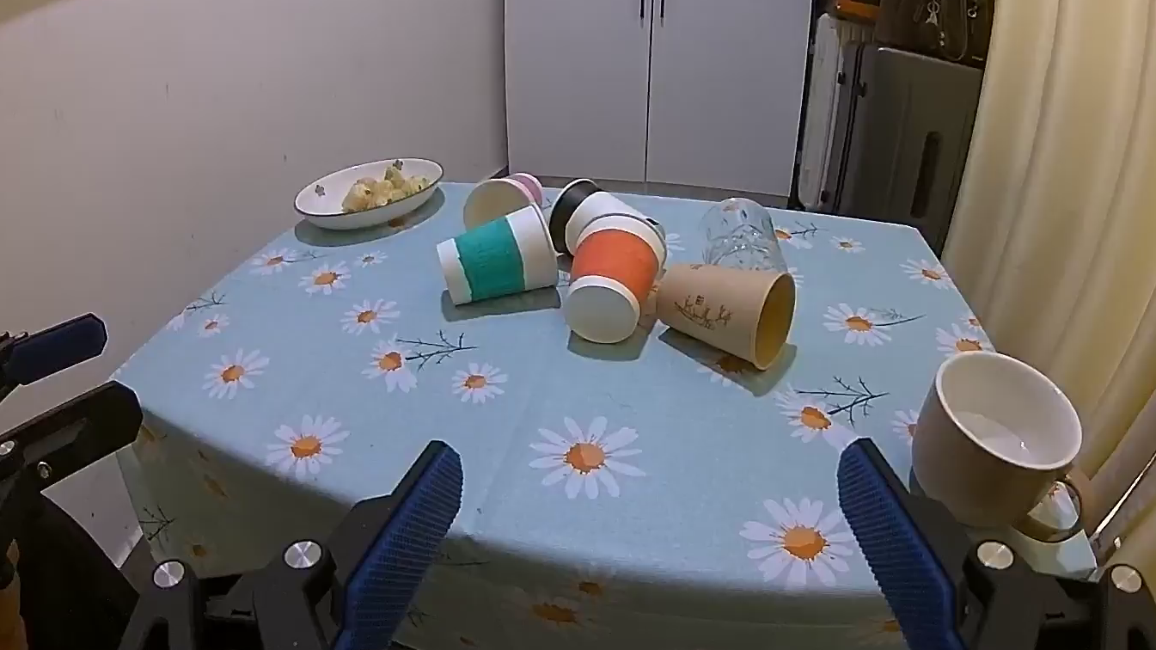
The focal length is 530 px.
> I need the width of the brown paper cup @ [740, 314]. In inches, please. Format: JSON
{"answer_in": 2.2}
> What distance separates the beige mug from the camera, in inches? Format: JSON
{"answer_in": 10.7}
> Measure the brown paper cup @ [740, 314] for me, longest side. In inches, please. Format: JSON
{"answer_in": 3.9}
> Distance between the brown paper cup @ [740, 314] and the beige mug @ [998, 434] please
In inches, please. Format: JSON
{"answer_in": 7.5}
